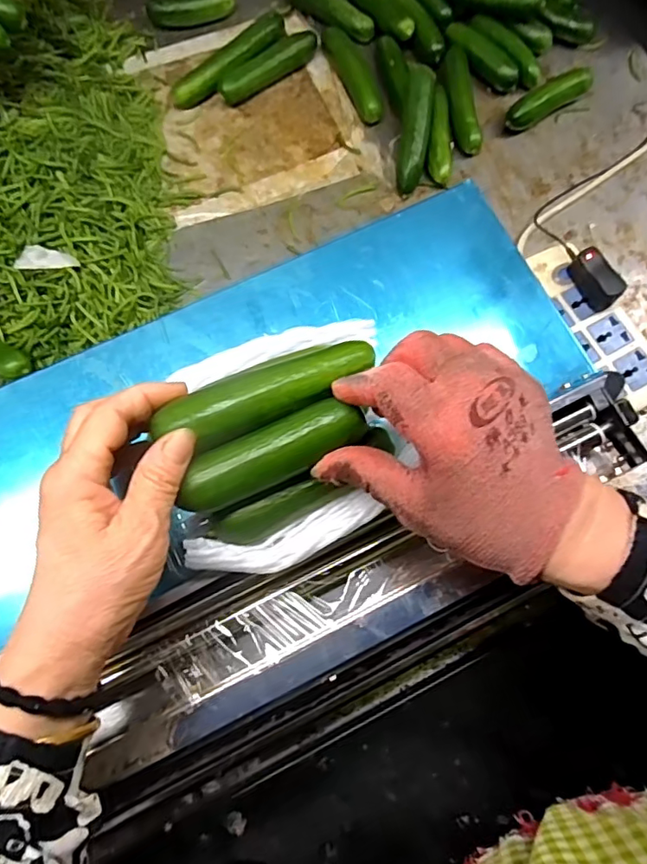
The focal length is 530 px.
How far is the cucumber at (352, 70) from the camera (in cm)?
60.9
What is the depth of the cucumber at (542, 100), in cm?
60.3
